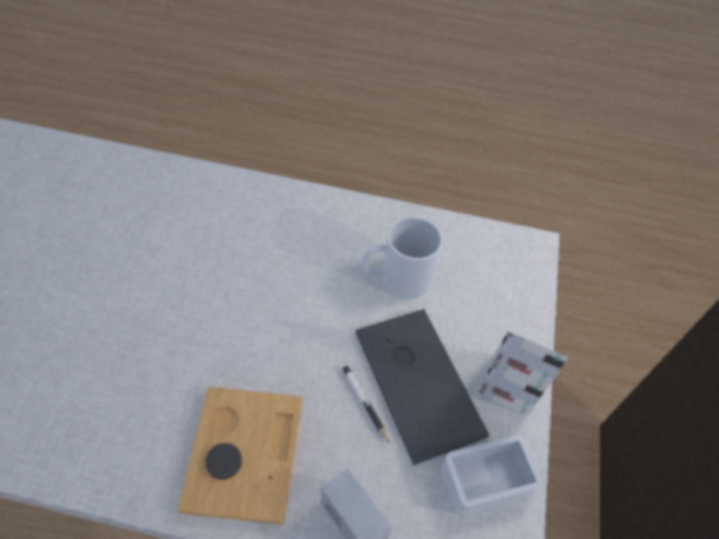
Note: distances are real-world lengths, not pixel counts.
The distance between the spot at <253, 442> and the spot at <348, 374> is 16.4 cm.
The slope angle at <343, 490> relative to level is 0°.
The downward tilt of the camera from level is 54°.
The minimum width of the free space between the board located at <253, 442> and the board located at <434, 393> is 10.9 cm.
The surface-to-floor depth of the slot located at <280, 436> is 0.8 cm.
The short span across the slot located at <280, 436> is 2.6 cm.
